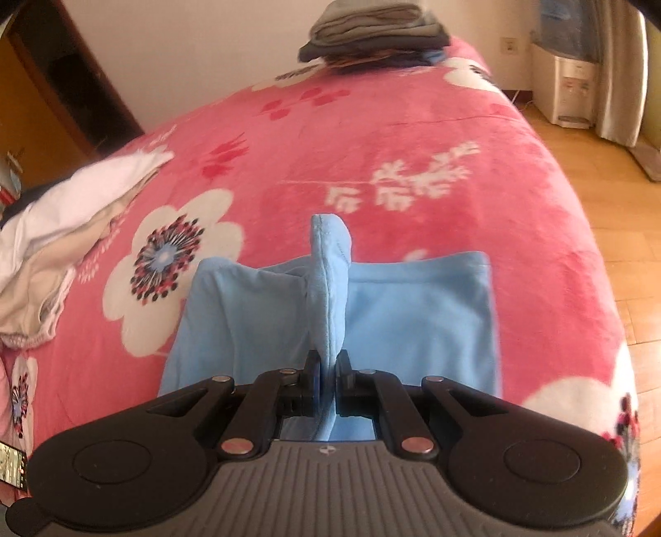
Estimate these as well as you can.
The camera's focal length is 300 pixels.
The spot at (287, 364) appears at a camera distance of 19 centimeters.
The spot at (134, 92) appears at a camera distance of 139 centimeters.
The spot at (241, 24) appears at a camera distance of 108 centimeters.
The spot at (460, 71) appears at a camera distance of 42 centimeters.
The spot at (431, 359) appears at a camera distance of 18 centimeters.
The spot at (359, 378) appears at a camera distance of 10 centimeters.
